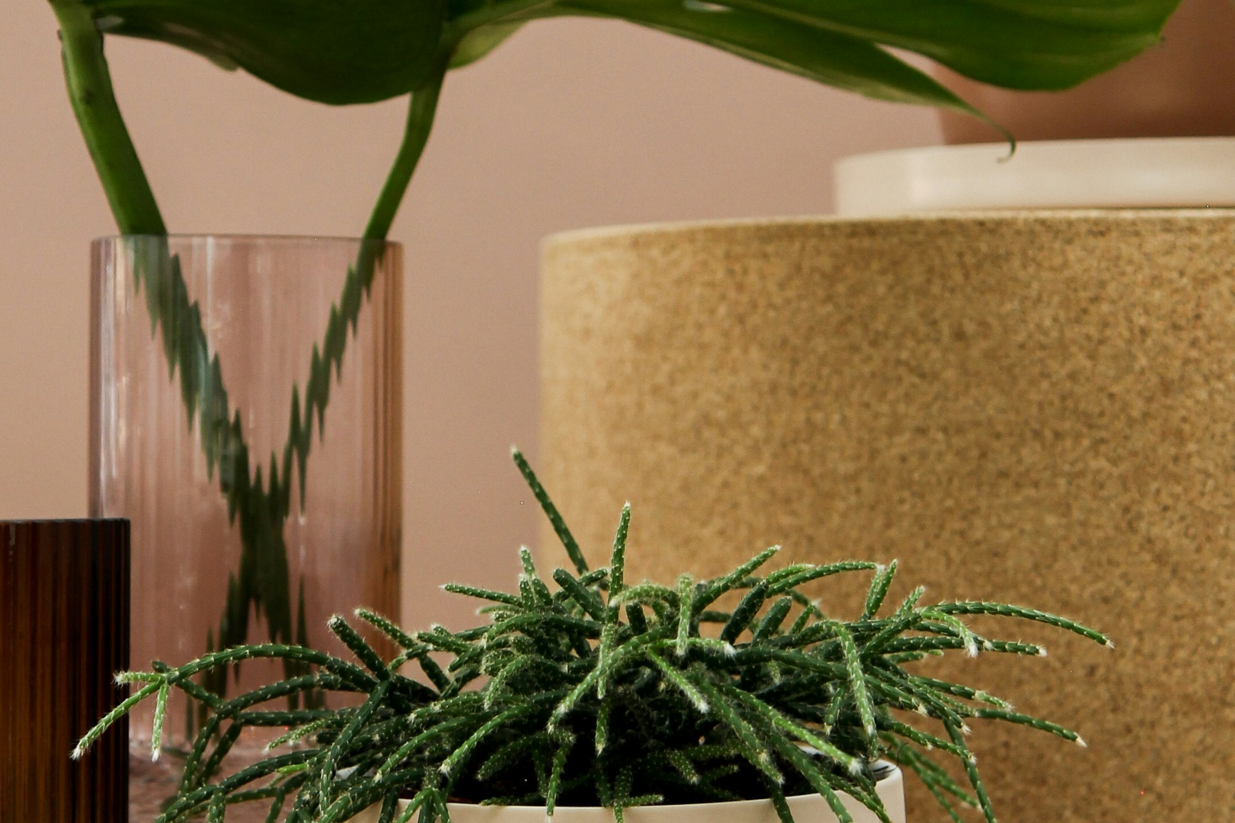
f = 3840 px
direct distance the pink glass vase near (216, 569)–the rhipsalis plant near (582, 714) - 0.2 m
distance from camera to the rhipsalis plant near (582, 714) - 1.2 m
max dimension of the rhipsalis plant near (582, 714) - 0.3 m
the pink glass vase near (216, 569) observed depth - 1.3 m
